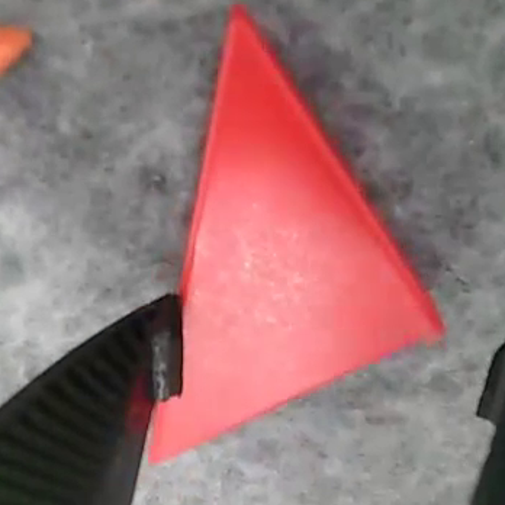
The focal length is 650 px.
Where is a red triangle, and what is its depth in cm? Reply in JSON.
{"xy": [299, 286], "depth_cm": 11.6}
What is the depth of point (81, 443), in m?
0.09
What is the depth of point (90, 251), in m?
0.12
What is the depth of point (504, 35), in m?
0.10
